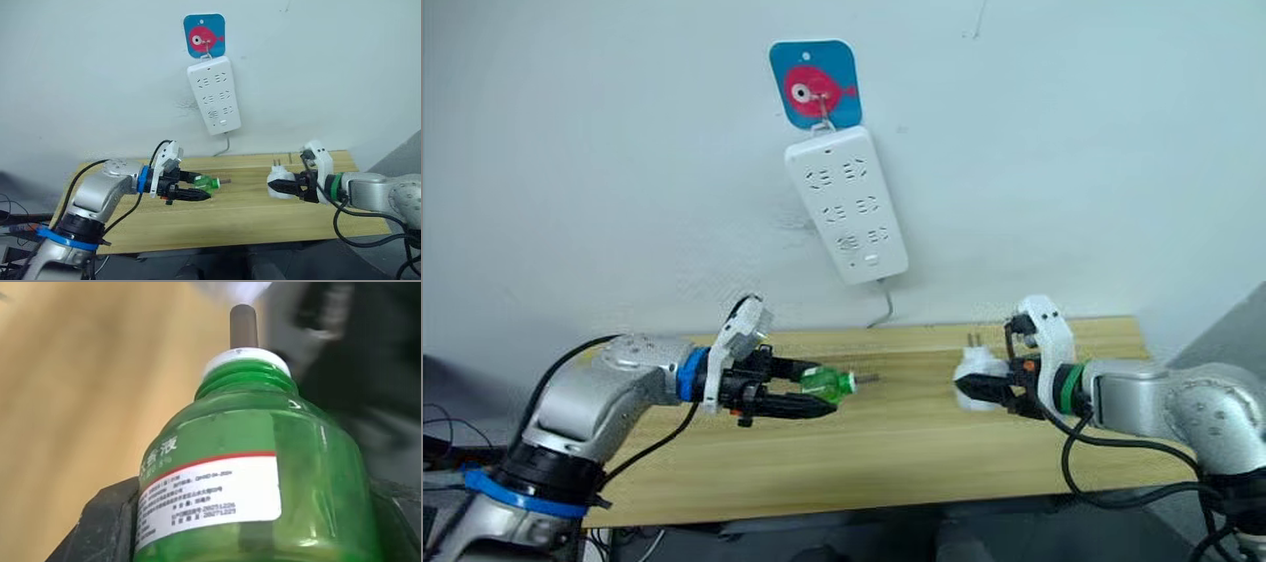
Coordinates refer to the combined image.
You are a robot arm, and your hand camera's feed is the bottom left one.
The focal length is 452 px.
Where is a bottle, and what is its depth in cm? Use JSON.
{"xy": [254, 511], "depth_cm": 6.4}
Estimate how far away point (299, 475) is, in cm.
6.8
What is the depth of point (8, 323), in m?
0.375
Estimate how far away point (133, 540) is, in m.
0.077
